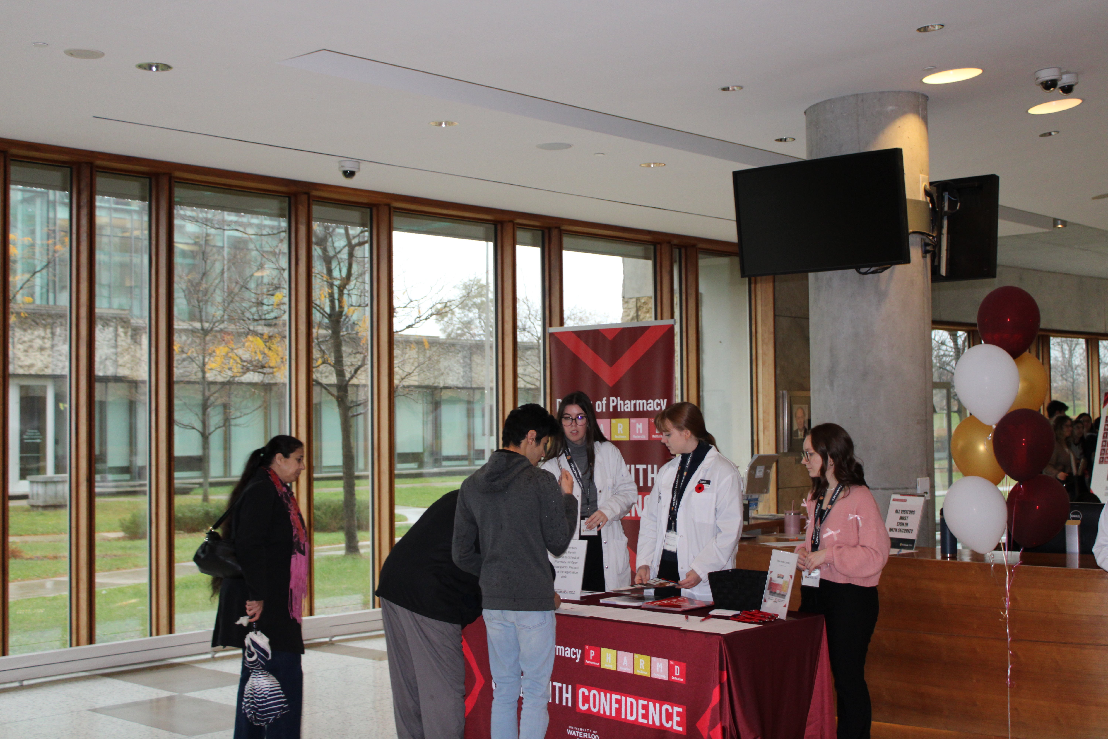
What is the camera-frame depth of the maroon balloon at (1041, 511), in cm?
475.4
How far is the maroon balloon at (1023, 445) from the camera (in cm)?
477.7
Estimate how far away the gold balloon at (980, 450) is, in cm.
516.4
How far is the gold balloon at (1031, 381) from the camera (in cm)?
512.1
